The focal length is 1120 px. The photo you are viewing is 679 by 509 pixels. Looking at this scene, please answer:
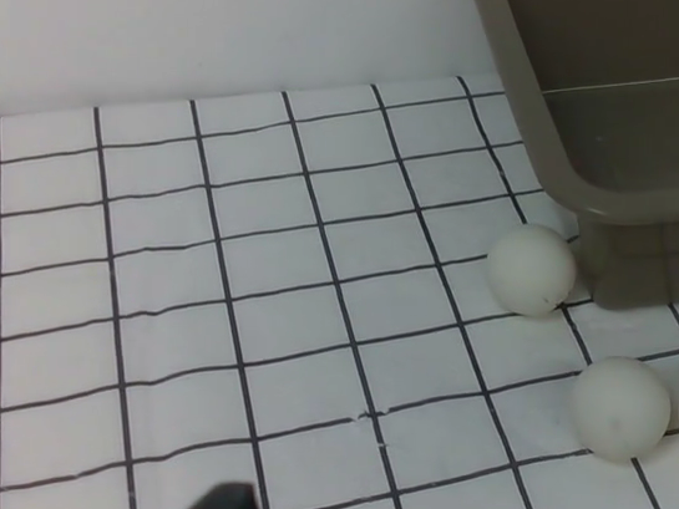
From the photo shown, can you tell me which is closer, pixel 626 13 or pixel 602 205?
pixel 602 205

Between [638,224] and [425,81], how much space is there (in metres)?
0.229

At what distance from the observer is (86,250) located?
0.544m

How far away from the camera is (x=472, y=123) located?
0.601 metres

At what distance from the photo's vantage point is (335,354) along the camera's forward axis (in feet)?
1.602

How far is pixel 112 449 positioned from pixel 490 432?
0.487ft

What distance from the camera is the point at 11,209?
567 millimetres

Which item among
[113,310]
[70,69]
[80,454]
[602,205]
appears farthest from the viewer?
[70,69]

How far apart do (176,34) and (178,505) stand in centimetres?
26.8

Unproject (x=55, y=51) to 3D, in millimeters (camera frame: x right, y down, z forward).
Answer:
(-141, -103, 604)

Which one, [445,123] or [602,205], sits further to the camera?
[445,123]

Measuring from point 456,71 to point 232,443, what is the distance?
27.4cm

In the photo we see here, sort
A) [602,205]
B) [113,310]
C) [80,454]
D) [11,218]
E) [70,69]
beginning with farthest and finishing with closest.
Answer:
[70,69], [11,218], [113,310], [80,454], [602,205]

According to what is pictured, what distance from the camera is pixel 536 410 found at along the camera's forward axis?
45.8 centimetres

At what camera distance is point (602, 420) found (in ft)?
1.387

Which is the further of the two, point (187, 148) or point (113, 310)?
point (187, 148)

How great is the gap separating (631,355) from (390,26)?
0.781 feet

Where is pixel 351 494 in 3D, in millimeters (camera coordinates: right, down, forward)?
(5, 93, 435)

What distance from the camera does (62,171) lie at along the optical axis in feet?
1.925

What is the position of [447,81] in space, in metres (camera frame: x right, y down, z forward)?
(0.060, -0.097, 0.630)

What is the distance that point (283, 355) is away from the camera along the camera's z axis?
48.9 cm

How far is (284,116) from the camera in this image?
2.006 ft

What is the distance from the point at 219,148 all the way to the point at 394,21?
0.382 feet
